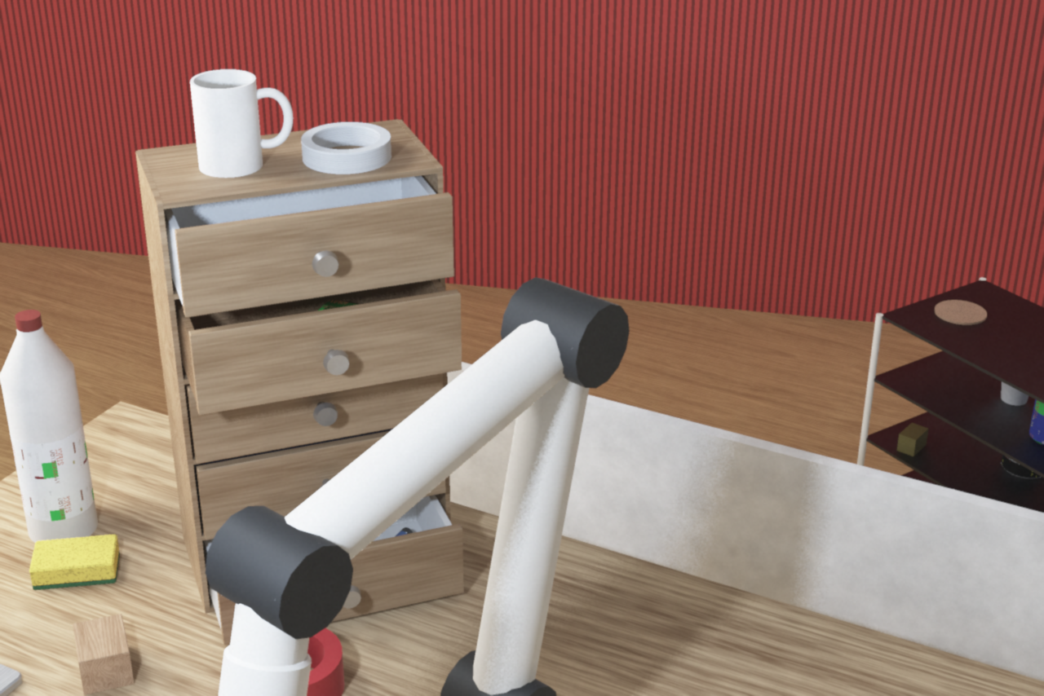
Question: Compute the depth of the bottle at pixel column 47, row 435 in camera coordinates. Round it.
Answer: 1.9 metres.

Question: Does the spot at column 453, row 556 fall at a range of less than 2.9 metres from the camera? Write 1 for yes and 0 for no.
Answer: 1

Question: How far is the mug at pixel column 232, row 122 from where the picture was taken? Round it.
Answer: 1.6 metres.

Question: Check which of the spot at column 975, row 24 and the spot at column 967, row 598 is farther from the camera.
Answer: The spot at column 975, row 24.

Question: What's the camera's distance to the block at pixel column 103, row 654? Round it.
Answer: 1.7 metres.

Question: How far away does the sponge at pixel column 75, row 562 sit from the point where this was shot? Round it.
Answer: 1.9 metres.

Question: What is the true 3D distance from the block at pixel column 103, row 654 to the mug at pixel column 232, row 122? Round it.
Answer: 0.6 metres.

